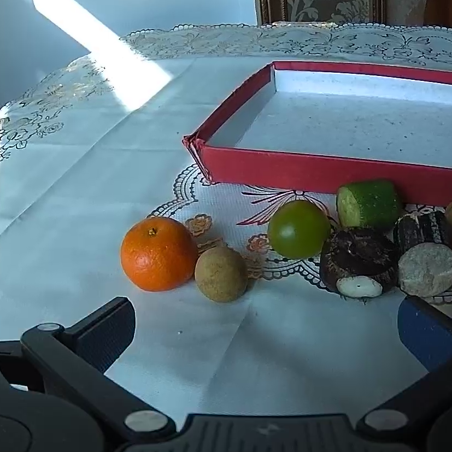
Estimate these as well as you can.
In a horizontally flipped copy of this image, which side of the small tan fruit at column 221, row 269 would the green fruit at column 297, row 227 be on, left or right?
left
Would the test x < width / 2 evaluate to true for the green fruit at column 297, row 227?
no
